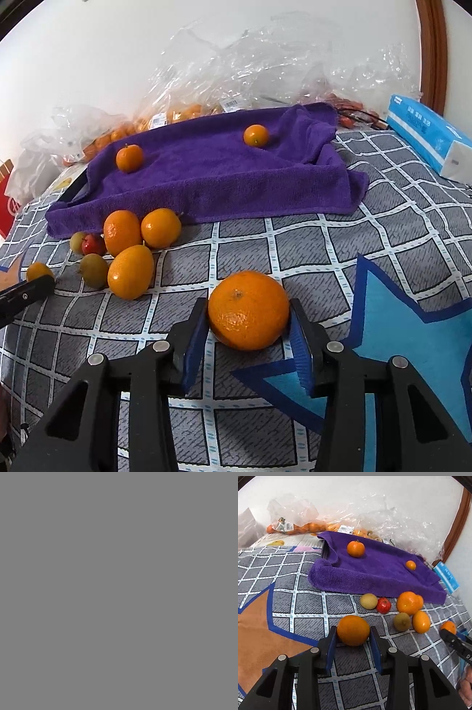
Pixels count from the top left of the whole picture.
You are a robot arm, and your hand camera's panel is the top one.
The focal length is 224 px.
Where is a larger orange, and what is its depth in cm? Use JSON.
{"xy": [248, 310], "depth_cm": 9.8}
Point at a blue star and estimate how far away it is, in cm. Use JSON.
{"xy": [407, 348], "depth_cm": 9.2}
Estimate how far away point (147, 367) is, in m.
0.06
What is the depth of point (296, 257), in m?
0.15
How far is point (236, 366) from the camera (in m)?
0.10
